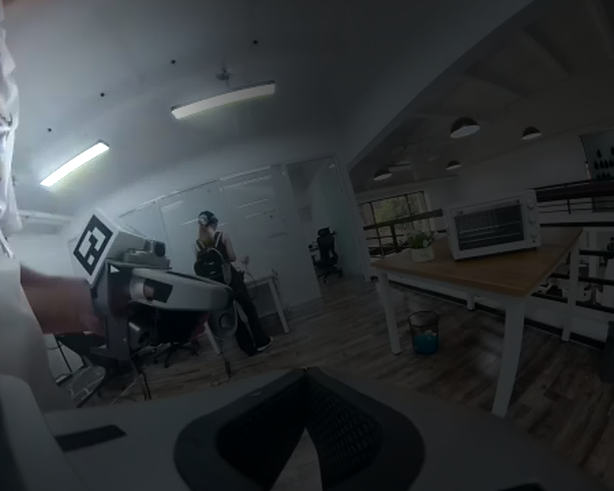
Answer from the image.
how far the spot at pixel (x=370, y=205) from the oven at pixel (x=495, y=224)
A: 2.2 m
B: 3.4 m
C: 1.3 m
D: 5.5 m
D

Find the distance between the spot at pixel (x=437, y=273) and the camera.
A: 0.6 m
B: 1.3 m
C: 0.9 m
C

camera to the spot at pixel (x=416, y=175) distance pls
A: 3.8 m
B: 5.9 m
B

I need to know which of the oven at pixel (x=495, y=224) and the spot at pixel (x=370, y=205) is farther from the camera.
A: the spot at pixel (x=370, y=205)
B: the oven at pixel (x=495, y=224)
A

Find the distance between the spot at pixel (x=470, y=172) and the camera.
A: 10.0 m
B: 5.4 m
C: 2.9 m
B

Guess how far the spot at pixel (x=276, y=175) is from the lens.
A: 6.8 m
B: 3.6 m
B

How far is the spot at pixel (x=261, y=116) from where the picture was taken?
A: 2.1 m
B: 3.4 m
B

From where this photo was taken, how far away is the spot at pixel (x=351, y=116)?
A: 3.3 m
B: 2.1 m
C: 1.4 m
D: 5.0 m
A

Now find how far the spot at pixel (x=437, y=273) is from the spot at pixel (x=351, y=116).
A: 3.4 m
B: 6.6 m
A

